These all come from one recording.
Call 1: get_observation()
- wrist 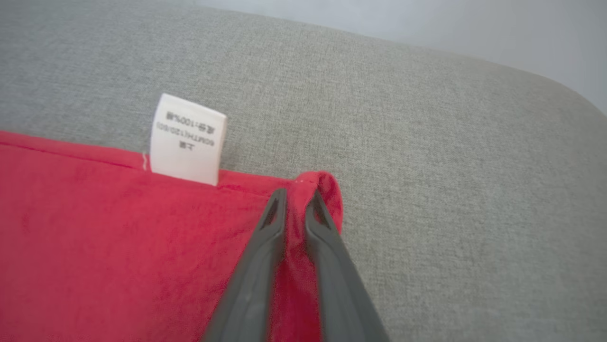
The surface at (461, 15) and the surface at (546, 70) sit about seventeen centimetres from each other.
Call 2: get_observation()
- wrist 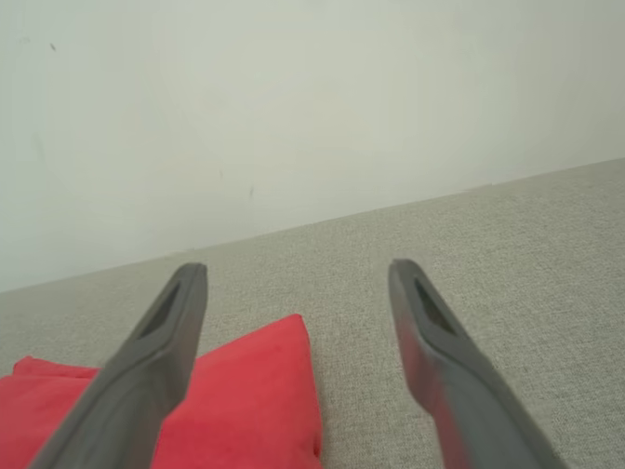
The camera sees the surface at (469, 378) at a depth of seven centimetres.
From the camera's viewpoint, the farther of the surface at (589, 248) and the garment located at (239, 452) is the surface at (589, 248).
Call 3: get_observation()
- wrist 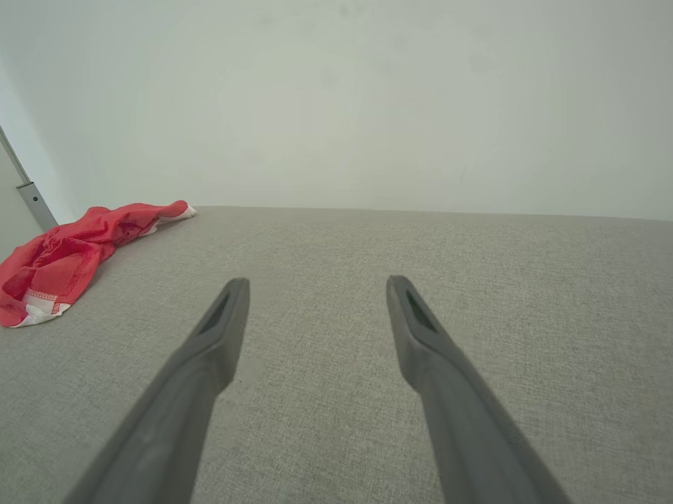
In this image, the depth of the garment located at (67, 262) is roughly thirty-seven centimetres.
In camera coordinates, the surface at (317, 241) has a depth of thirty-seven centimetres.
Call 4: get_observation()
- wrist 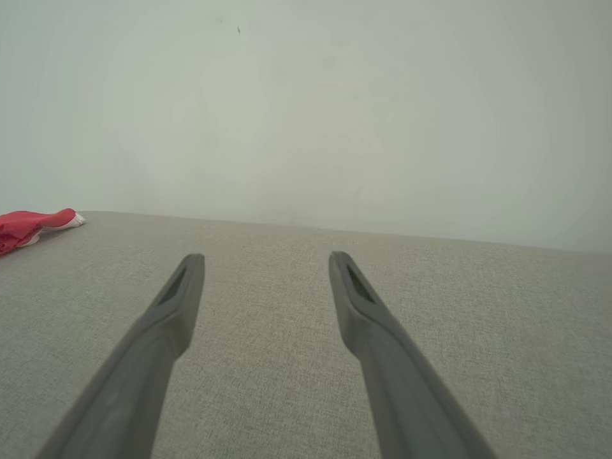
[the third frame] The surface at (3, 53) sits eighty-six centimetres from the camera.
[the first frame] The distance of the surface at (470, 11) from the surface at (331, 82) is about twenty-seven centimetres.
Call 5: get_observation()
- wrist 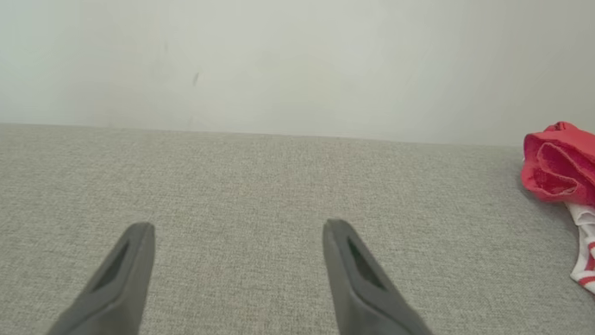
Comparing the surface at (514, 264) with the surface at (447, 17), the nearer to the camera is the surface at (514, 264).
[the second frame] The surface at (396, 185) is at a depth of sixty-three centimetres.
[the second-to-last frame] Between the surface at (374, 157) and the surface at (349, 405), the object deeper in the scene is the surface at (374, 157).
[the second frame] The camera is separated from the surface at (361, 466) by twenty centimetres.
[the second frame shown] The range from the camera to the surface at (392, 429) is twenty-two centimetres.
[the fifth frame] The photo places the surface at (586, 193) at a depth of twenty-six centimetres.
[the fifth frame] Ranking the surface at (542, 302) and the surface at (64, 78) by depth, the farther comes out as the surface at (64, 78).
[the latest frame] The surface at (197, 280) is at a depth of nineteen centimetres.
